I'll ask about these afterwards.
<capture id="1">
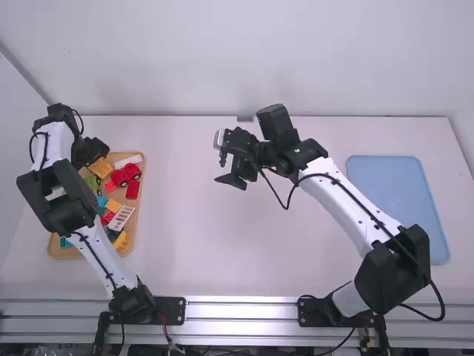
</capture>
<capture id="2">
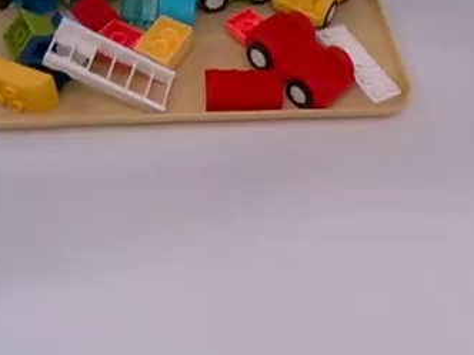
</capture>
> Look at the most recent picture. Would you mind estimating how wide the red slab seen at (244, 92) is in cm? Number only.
3.5
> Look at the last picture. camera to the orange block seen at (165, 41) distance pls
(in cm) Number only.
47.4
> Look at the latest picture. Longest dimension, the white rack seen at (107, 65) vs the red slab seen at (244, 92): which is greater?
white rack
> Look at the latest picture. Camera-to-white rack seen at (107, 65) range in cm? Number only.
45.6
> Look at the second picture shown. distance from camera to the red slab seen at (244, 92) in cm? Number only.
46.3
